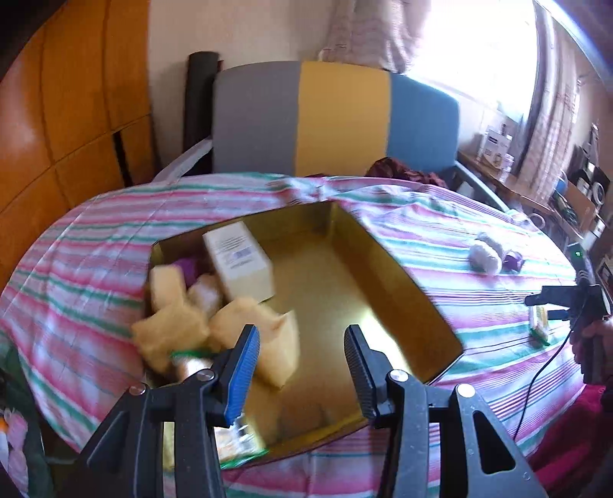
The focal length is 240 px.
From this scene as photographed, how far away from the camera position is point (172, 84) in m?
0.866

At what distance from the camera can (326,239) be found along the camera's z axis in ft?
1.172

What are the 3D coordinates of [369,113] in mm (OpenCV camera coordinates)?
(279, -632, 792)

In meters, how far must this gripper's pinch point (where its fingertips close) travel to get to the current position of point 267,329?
0.068

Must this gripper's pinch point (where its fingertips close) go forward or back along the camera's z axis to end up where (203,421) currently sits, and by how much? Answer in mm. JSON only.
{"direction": "back", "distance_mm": 81}

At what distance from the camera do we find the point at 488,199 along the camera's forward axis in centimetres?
67.3

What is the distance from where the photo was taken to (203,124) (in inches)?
34.70

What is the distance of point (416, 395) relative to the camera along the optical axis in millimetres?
61

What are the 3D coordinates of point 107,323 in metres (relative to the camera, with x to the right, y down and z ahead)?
(-0.263, 0.076, 0.232)

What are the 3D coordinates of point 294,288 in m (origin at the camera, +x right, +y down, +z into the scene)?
(-0.009, 0.026, 0.289)

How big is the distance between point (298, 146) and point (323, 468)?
1.002 m

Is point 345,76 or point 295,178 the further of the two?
point 345,76

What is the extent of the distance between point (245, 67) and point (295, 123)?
0.359 metres

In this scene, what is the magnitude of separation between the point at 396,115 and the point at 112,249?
1.066m

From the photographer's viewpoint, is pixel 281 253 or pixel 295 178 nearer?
pixel 281 253

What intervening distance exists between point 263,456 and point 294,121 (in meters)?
1.015

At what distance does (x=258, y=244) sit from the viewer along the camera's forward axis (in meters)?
0.342

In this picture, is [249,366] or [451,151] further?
[451,151]

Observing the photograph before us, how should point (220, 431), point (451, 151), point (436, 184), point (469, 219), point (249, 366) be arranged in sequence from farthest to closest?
point (451, 151) > point (436, 184) > point (469, 219) > point (220, 431) > point (249, 366)

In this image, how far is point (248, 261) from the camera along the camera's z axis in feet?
0.805

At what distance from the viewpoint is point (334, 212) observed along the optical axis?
34.8 cm

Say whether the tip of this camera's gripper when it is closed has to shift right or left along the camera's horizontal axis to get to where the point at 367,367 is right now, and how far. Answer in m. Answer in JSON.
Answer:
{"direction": "right", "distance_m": 0.025}

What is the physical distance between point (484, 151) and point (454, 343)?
1338mm

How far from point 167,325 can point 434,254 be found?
392 millimetres

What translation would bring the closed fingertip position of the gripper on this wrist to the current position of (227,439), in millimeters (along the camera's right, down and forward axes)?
(-53, 89, 1)

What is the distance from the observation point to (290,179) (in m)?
0.483

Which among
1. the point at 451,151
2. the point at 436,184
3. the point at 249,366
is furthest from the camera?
the point at 451,151
